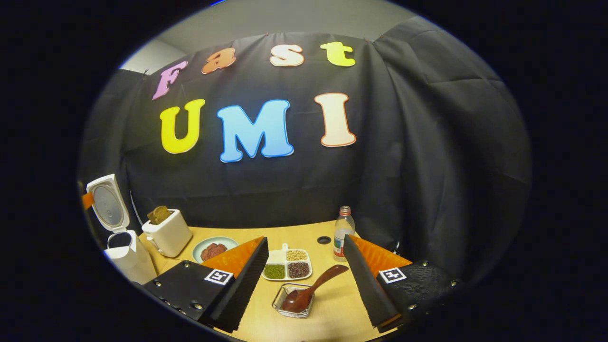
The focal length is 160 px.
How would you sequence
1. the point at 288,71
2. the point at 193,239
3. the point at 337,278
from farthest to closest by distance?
the point at 288,71, the point at 193,239, the point at 337,278

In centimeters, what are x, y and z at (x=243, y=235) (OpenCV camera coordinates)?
(-27.3, 30.7, 58.9)

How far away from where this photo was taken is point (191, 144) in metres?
0.58

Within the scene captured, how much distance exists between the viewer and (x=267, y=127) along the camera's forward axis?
2.057ft

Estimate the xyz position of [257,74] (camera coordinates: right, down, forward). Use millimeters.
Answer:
(-238, -572, 581)

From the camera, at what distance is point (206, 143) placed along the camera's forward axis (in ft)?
1.94

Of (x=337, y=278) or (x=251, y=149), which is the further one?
(x=251, y=149)

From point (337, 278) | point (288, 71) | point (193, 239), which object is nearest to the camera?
point (337, 278)

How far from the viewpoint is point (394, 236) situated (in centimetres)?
64.8

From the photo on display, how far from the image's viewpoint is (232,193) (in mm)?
644

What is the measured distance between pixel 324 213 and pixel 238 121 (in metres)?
0.64

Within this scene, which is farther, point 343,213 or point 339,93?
point 339,93

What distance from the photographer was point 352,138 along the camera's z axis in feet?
2.26

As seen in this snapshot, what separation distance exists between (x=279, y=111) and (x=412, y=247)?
965 mm

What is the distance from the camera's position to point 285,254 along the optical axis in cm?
45.5

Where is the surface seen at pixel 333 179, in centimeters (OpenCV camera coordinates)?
(13.6, 2.8, 70.6)

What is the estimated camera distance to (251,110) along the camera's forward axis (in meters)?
0.61

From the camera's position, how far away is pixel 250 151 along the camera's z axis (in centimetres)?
63.0

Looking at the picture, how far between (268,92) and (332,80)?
0.34 m

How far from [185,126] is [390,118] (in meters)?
1.04

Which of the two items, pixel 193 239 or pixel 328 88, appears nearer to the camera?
pixel 193 239

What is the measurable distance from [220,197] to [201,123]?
1.386ft

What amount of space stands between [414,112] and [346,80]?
1.305 feet
